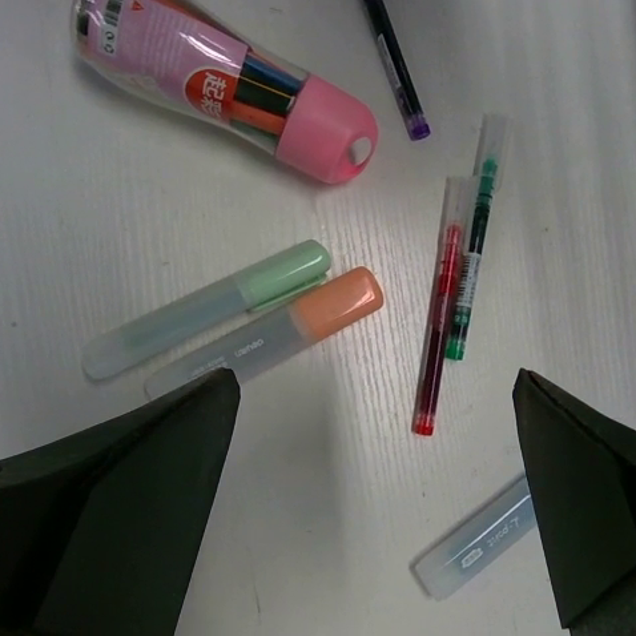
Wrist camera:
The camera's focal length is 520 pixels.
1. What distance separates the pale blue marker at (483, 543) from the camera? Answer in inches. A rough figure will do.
11 in or so.
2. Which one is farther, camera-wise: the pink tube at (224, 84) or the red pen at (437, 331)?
the red pen
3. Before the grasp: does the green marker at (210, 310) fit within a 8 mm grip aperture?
no
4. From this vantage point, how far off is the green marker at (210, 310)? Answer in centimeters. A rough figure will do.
Somewhere near 24 cm.
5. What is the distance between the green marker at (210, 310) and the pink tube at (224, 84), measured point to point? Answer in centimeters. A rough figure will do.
Close to 10 cm.
